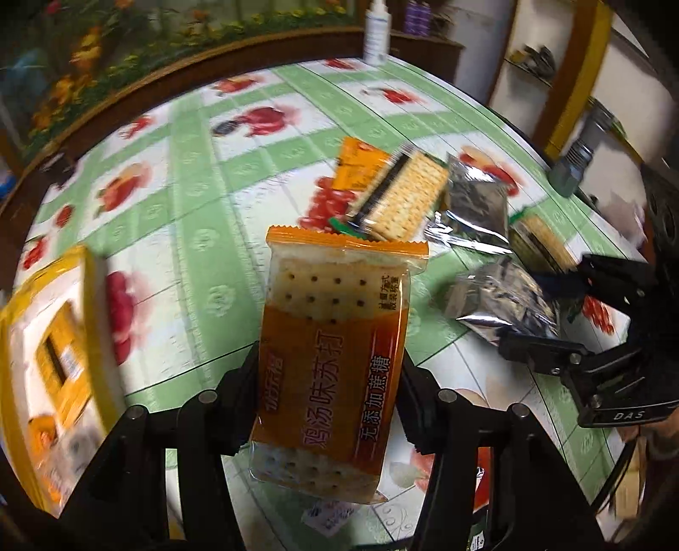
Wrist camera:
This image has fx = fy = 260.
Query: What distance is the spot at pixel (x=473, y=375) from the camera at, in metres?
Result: About 0.141 m
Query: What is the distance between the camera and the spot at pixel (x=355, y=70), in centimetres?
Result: About 37.9 cm
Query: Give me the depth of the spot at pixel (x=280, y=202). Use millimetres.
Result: About 207 mm
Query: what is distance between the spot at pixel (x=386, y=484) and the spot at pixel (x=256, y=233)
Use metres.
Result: About 0.194 m
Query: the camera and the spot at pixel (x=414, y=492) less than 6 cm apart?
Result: No
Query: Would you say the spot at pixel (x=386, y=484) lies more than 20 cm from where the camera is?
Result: No
